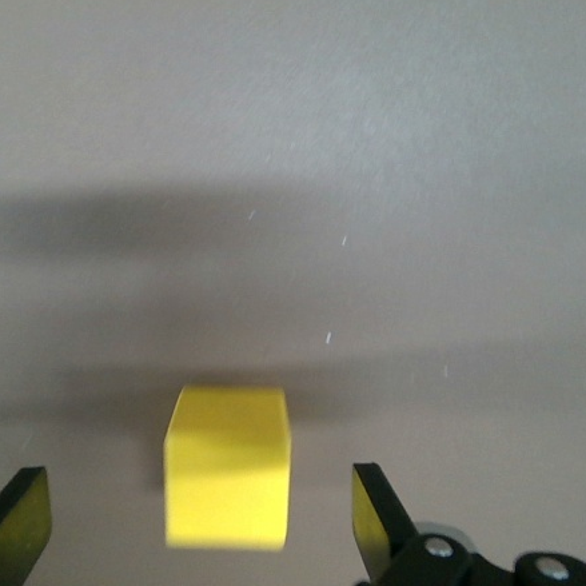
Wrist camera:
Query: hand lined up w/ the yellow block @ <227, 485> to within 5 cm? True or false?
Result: True.
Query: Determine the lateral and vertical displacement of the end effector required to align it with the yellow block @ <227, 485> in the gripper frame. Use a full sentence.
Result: The sideways and vertical offset from the gripper's axis to the yellow block @ <227, 485> is 0.8 cm right and 2.3 cm down.
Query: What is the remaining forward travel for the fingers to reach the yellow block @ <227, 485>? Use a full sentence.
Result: In the gripper's forward direction, the gap from the tips to the yellow block @ <227, 485> measures 4.0 cm.
